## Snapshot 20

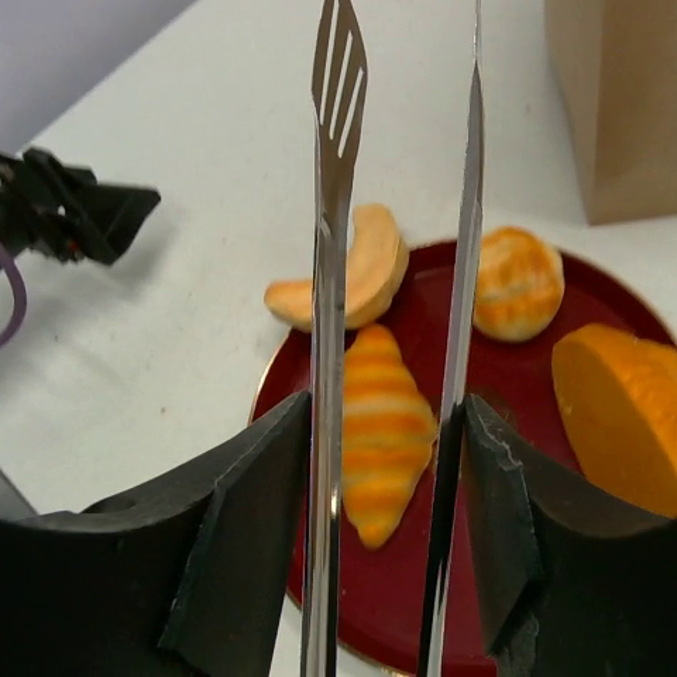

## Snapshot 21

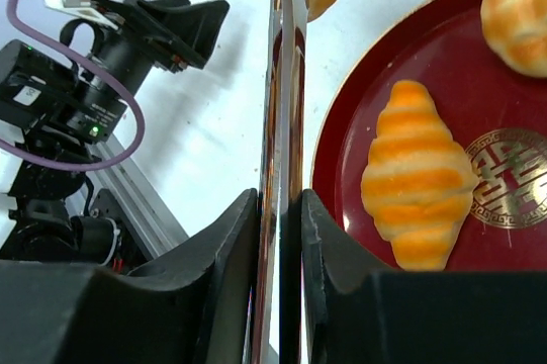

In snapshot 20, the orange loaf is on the right.
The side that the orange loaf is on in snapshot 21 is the right.
